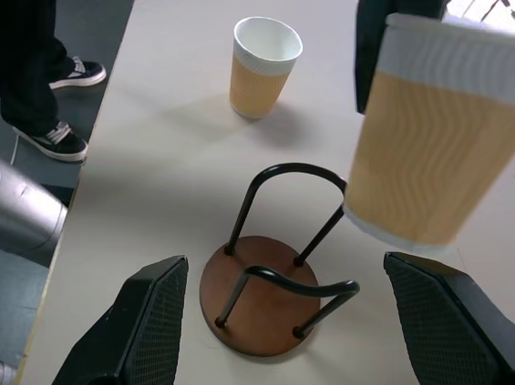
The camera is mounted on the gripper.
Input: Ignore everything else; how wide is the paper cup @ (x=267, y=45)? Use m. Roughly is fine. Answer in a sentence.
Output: The paper cup @ (x=267, y=45) measures 0.06 m across.
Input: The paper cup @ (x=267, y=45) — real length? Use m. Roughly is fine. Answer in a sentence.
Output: At its longest, the paper cup @ (x=267, y=45) measures roughly 0.10 m.
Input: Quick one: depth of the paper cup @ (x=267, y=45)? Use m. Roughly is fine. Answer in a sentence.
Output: The paper cup @ (x=267, y=45) is at a depth of 0.38 m.
